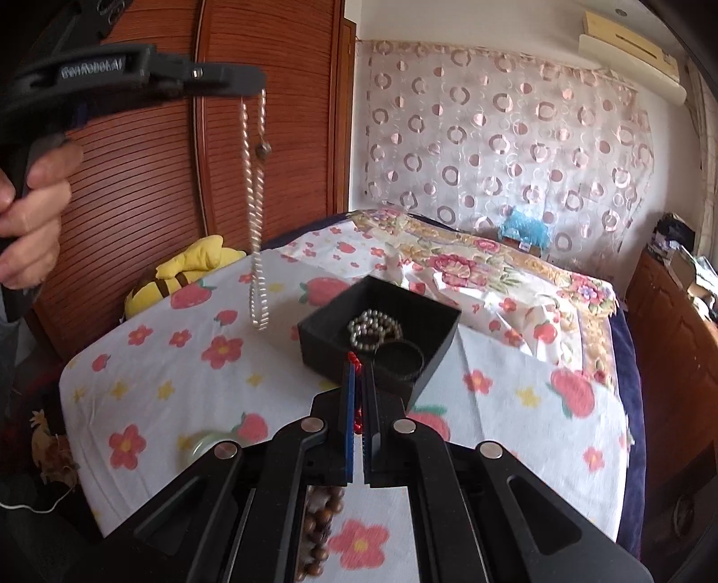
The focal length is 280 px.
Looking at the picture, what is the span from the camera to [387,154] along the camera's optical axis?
2.00 m

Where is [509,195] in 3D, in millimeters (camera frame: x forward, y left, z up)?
(1665, -1088, 769)

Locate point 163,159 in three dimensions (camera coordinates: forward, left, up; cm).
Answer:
(62.0, 61.1, 44.9)

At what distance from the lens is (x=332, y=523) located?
0.525 feet

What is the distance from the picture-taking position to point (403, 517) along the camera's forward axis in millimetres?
164

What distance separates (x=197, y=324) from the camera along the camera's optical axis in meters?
0.34

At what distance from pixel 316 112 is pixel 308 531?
1374 millimetres

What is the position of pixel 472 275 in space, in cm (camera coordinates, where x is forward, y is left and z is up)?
(104.4, -46.1, 11.0)

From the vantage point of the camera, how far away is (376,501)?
6.97 inches

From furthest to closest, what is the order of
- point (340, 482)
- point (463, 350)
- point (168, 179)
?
point (168, 179) > point (463, 350) > point (340, 482)

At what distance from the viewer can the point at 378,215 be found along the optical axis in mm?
1408

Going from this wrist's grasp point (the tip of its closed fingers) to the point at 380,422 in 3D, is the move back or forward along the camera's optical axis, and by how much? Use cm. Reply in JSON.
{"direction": "back", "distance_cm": 4.6}

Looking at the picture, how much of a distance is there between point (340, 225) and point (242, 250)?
45.0 cm

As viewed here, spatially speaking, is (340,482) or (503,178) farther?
(503,178)

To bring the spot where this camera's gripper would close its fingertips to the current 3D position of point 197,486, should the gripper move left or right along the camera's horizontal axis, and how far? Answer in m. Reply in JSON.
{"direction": "left", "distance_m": 0.043}

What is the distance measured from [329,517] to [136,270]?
0.91 m

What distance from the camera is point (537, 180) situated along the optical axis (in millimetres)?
1487

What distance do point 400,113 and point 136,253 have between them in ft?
6.51

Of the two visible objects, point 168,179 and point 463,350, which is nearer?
point 463,350

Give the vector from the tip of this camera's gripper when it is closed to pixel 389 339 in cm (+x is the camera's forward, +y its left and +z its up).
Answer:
(19.5, -3.6, -0.7)

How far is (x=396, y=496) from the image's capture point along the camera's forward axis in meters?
0.18

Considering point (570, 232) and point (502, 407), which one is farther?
point (570, 232)

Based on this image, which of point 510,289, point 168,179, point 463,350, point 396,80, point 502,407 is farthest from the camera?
point 396,80

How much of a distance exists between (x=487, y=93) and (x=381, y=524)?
217.9 centimetres

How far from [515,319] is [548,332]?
188mm

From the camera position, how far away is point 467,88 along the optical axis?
138.5 cm

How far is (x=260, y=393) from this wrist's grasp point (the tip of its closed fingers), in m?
0.17
